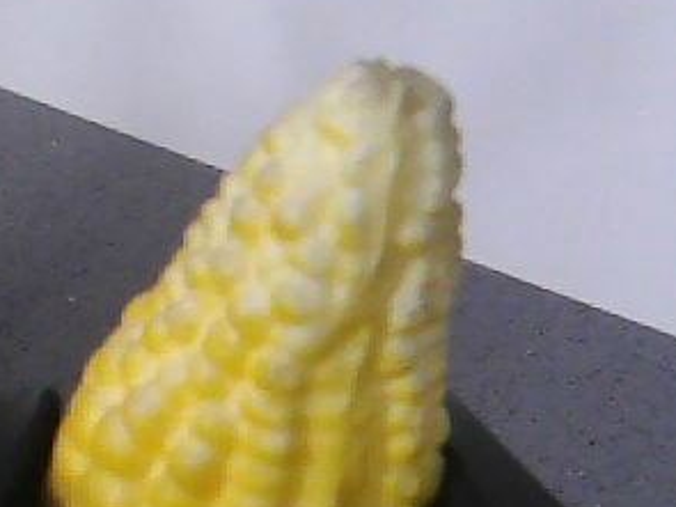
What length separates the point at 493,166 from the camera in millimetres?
682

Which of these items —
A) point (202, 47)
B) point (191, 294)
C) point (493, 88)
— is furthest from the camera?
point (202, 47)

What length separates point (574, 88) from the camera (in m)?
0.626

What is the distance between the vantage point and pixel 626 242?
663 mm

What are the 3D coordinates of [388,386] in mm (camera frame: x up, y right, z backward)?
(-11, 4, -99)

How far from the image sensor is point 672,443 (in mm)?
635

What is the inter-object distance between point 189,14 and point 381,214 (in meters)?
0.690

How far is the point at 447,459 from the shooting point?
104 mm

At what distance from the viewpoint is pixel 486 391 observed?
0.665 metres

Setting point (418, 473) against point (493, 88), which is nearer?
point (418, 473)

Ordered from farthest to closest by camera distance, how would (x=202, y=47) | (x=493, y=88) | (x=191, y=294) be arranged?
(x=202, y=47) → (x=493, y=88) → (x=191, y=294)

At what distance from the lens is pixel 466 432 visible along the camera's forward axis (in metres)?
0.110

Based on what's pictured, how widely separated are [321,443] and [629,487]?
55.2cm

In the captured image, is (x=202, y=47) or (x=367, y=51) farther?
(x=202, y=47)

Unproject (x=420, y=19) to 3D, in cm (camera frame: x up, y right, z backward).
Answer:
(13.5, 4.8, -65.7)

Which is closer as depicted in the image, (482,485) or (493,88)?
(482,485)

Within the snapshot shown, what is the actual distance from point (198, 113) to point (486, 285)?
24.2cm

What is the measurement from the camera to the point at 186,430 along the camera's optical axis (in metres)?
0.095

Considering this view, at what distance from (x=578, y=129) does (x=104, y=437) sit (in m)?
0.567

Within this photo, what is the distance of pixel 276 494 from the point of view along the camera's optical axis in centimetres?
9.5

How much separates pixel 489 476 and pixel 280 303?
0.024 m

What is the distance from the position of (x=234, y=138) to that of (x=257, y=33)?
0.319ft

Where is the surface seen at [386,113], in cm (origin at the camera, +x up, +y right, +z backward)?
(1.2, 0.4, -9.5)
